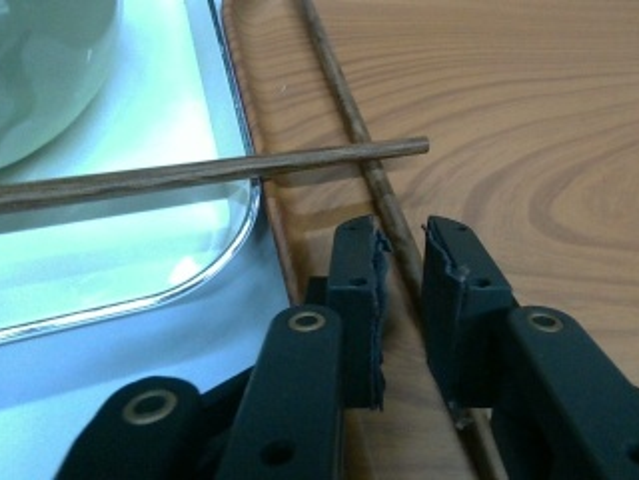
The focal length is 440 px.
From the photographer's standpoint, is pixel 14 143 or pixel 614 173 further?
pixel 614 173

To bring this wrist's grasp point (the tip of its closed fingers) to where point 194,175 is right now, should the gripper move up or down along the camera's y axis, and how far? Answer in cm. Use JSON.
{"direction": "up", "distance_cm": 2.3}

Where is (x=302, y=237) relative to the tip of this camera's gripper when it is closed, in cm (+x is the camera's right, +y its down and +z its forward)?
(-2.5, -0.8, 0.9)

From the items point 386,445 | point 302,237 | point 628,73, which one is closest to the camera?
point 386,445

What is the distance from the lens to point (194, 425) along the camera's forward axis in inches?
2.20

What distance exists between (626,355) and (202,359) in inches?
4.51

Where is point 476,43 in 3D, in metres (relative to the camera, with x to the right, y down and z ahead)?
(0.061, -0.077, 0.163)

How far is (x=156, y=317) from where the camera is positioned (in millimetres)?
112

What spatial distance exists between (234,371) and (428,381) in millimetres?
48

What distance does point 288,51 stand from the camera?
15.3 centimetres

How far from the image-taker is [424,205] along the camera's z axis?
0.424ft

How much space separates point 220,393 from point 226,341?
4.7cm

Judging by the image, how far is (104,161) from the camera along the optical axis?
129mm

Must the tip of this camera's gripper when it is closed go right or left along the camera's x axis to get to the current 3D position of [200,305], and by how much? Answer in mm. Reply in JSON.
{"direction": "left", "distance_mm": 50}

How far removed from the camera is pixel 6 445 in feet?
0.324

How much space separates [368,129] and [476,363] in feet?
0.288

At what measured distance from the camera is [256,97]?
14.2 centimetres

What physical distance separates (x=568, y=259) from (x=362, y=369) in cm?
8.7

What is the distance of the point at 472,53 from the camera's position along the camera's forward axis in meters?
0.160

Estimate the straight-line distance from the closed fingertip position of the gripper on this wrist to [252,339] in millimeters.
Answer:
41

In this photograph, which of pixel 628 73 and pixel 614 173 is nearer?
pixel 614 173

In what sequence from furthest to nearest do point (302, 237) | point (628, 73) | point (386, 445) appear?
1. point (628, 73)
2. point (302, 237)
3. point (386, 445)

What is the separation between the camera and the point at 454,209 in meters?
0.130

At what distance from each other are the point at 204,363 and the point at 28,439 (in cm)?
3.8

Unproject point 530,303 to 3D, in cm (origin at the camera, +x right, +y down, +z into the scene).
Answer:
(6.0, 1.8, 11.8)

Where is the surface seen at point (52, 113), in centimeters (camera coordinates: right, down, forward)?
(-6.8, -3.3, 11.8)

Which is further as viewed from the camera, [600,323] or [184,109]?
[184,109]
